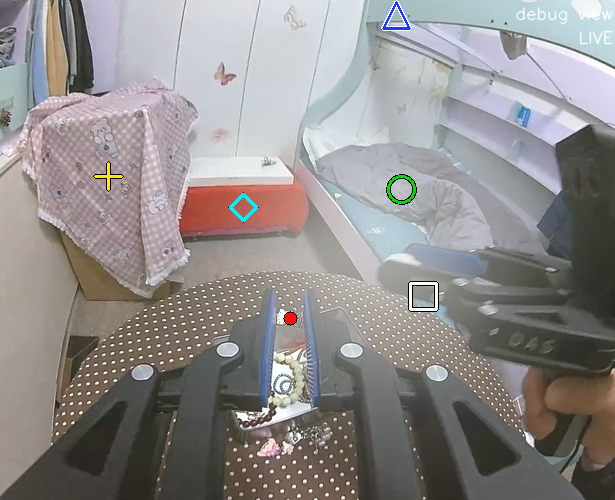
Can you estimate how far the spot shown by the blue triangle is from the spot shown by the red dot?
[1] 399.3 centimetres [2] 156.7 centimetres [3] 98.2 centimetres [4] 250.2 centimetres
[2]
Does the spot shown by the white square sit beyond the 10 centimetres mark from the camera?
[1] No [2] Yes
[2]
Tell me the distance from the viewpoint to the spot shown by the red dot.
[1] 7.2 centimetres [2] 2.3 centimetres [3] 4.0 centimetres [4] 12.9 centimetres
[4]
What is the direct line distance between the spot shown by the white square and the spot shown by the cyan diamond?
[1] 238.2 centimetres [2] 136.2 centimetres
[2]
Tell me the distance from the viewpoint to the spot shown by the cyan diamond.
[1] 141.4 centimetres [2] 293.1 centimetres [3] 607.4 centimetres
[1]
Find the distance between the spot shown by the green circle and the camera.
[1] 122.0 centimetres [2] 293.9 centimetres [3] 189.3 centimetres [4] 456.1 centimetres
[1]
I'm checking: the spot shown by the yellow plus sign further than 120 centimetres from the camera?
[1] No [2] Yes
[1]
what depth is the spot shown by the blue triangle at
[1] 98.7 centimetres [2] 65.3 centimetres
[1]
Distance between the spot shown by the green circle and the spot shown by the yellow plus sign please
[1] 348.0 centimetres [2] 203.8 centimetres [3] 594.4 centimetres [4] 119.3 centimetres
[4]
